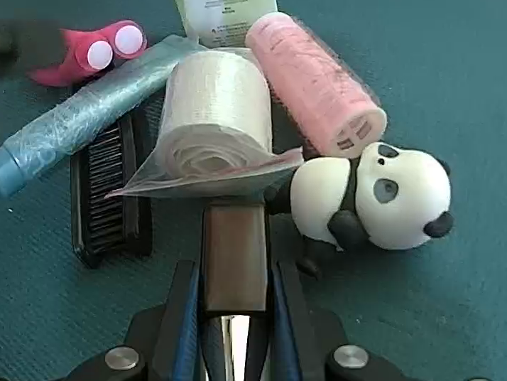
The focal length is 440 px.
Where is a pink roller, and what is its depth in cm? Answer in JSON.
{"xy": [338, 116], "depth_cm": 14.0}
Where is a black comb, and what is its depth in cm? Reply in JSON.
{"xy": [105, 224], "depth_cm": 14.3}
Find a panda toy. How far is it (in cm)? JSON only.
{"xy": [389, 199], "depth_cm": 11.3}
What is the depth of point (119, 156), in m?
0.158
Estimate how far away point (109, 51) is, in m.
0.160
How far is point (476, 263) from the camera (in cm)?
12.2
